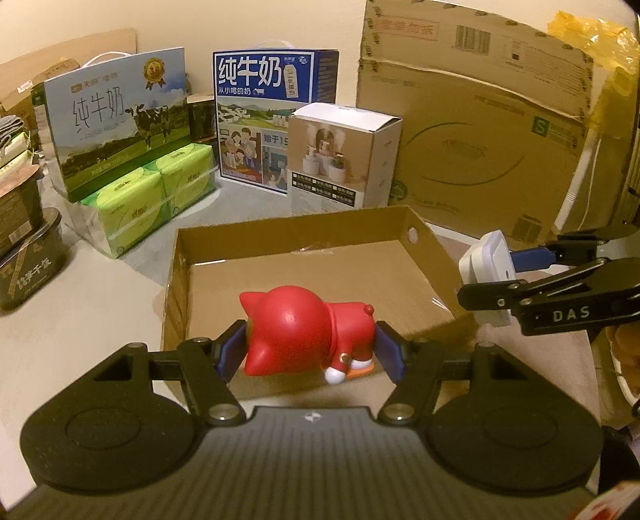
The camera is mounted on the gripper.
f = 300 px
Input: How far is the point at [149, 326] away from the point at [325, 116] in cm? Roughly is fine. Just the number.
Output: 35
Input: How far is the point at [513, 145] away from the point at [174, 399] in cm? Roughly is fine. Just the number.
Output: 56
Input: How far is the point at [304, 365] away from the point at [225, 90] in cm? Roughly is fine. Just the number.
Output: 54
Input: Distance from camera: which is greater, the point at [149, 326] or the point at [225, 90]?
Output: point at [225, 90]
Input: What margin of depth does the point at [325, 116] have over the point at [174, 399] in cm? Roughly is fine. Just the number.
Output: 14
